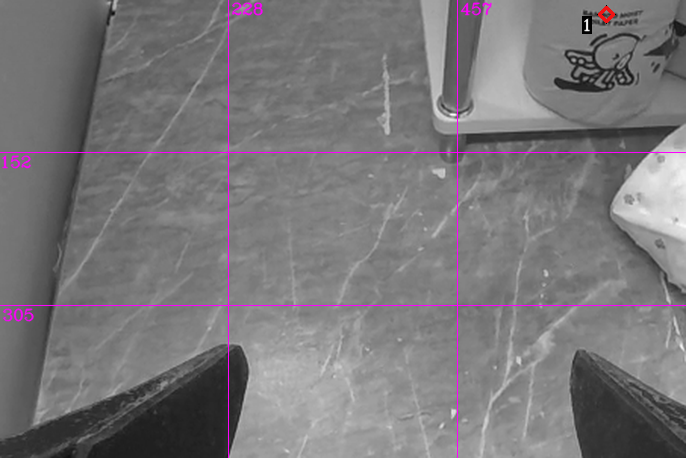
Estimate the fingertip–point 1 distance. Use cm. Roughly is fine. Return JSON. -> {"value_cm": 35}
